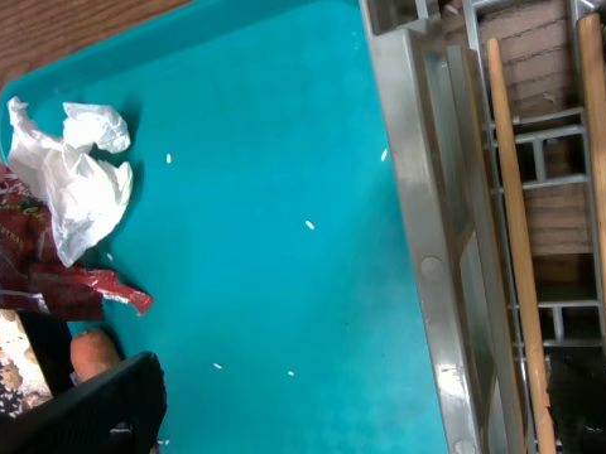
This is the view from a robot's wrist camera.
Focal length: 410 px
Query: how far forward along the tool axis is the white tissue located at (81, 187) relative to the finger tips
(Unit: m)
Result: 0.16m
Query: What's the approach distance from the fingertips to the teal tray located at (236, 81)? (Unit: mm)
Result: 154mm
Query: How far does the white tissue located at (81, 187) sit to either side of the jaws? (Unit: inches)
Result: 6in to the left
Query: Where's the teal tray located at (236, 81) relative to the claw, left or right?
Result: Left
